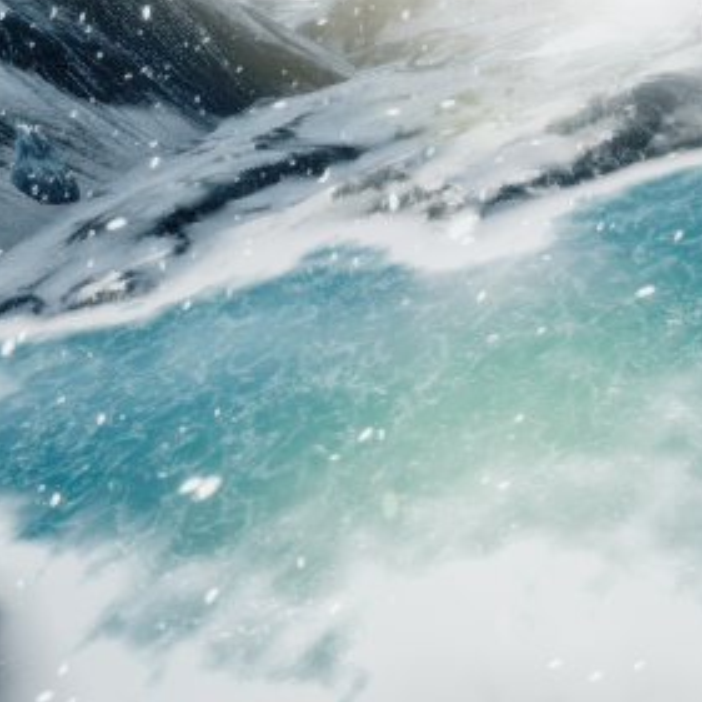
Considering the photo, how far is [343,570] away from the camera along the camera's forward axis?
21.6ft

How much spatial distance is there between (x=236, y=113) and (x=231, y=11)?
5980 mm

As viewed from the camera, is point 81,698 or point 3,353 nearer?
point 81,698

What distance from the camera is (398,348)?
31.2 feet

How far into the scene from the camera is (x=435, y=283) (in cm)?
1047

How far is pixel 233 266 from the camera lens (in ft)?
44.4

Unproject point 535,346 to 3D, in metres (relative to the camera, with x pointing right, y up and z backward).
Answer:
(1.95, 0.07, -8.33)

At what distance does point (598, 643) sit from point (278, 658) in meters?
2.19

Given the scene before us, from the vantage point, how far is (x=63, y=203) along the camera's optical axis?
2058 centimetres

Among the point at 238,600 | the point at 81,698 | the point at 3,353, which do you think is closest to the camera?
the point at 81,698

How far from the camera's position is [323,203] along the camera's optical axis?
14.6m

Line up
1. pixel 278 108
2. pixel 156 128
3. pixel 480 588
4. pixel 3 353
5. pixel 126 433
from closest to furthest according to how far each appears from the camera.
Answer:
pixel 480 588 < pixel 126 433 < pixel 3 353 < pixel 156 128 < pixel 278 108

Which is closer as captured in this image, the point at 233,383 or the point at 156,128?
the point at 233,383

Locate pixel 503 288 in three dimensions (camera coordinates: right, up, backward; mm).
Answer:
(1888, 783, -9698)

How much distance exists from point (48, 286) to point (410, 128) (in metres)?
7.83

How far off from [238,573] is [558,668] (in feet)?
9.70

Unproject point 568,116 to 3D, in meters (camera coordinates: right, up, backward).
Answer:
(3.80, 4.09, -13.14)

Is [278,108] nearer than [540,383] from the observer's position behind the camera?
No

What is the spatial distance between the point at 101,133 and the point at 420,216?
13202 mm

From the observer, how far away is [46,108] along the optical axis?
22463 millimetres

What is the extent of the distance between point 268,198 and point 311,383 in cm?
714

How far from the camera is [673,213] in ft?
32.7

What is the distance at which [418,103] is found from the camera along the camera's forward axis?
20.3 meters
